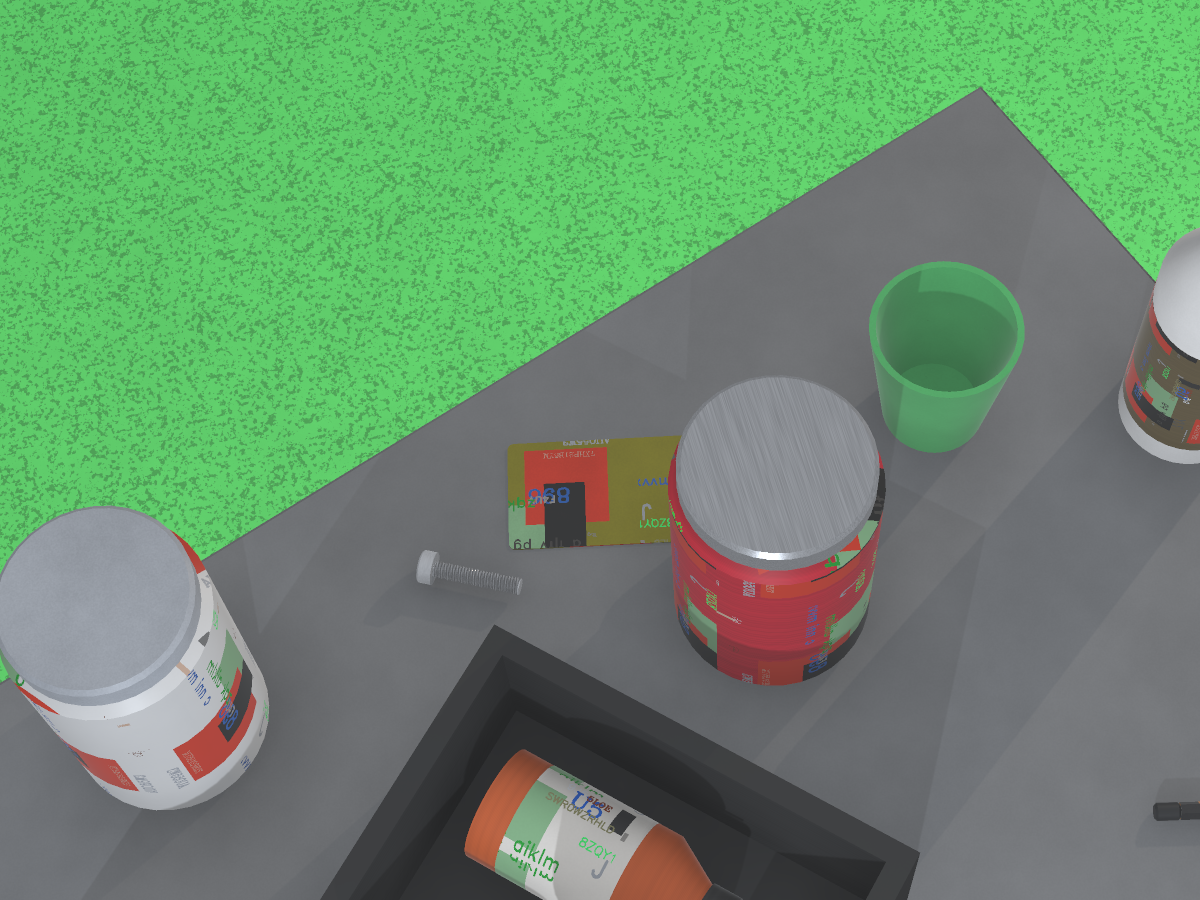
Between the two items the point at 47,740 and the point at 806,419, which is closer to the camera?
the point at 806,419

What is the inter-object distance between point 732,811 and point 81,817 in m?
0.29

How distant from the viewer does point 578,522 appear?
108.0 cm

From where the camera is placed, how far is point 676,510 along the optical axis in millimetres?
941

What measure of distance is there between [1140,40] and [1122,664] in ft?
4.24

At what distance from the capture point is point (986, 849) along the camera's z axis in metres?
1.01

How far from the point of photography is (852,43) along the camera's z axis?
87.37 inches

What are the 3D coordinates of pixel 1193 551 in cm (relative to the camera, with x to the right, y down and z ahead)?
(27.0, 4.6, 105.9)

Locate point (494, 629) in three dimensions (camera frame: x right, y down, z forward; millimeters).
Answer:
(-44, 76, 980)

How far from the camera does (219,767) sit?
3.298 feet

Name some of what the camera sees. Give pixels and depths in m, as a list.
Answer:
- card (589,492): 1.086 m
- jar (774,528): 0.916 m

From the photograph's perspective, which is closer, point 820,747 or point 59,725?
point 59,725

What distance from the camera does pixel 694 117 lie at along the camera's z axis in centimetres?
219.3

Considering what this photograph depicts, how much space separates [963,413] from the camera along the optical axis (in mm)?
1035

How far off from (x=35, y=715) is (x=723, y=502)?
346mm

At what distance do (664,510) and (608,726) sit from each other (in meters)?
0.14

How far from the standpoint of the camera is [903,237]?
1136 millimetres
